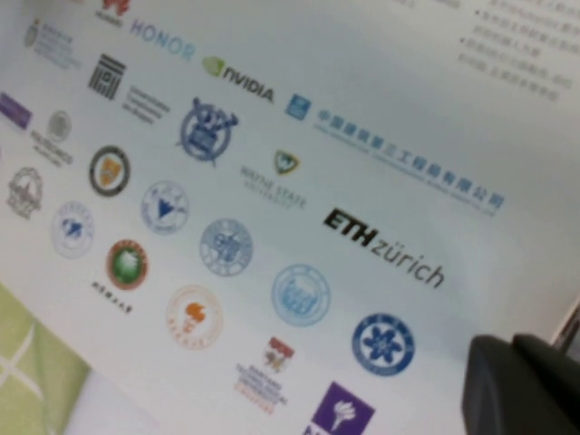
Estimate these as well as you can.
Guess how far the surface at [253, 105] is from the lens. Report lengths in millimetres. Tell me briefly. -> The surface at [253, 105] sits 163 mm from the camera.
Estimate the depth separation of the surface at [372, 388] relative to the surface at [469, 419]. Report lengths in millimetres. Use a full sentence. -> The difference in camera distance, the surface at [372, 388] minus the surface at [469, 419], is 31 mm.
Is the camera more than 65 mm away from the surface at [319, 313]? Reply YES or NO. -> YES.
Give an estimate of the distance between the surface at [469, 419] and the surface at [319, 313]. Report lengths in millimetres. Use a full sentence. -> The 3D distance between the surface at [469, 419] and the surface at [319, 313] comes to 50 mm.
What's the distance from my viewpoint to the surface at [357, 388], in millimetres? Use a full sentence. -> The camera sees the surface at [357, 388] at a depth of 147 mm.
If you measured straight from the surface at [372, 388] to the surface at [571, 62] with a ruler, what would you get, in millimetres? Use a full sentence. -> The vector from the surface at [372, 388] to the surface at [571, 62] has a length of 97 mm.
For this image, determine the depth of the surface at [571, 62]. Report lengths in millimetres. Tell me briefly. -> The depth of the surface at [571, 62] is 137 mm.
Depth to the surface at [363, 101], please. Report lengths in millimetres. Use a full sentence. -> The distance from the camera to the surface at [363, 101] comes out to 152 mm.
